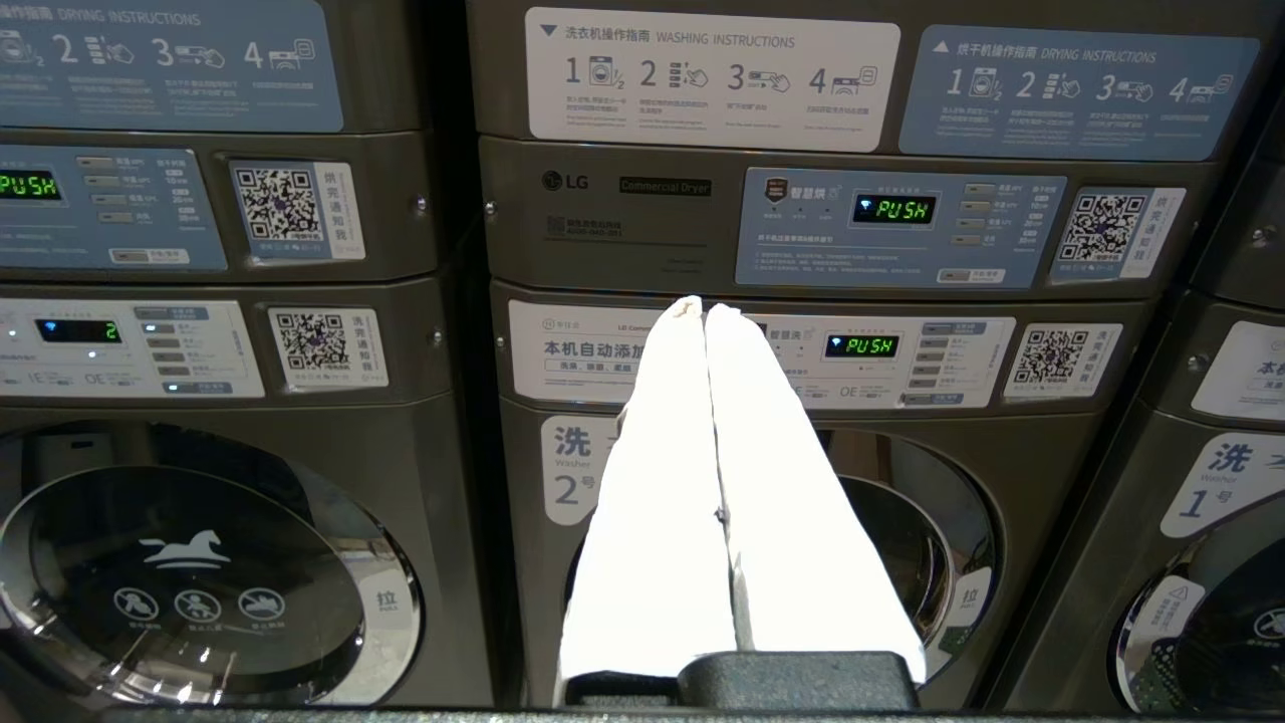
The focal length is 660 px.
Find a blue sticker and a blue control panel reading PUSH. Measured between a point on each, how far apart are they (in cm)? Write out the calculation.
Blue sticker: pixel (1024, 93), depth ≈ 52.3 cm
Blue control panel reading PUSH: pixel (845, 229), depth ≈ 57.1 cm
Gap in the image plane ≈ 16.3 cm
Depth gap = 57.1 - 52.3 = 4.8 cm
Straight-line distance = √(gap in the image plane² + depth gap²) = √(16.3² + 4.8²) = 17.0 cm
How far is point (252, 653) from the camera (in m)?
0.849
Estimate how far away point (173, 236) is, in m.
0.558
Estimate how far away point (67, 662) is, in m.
0.843
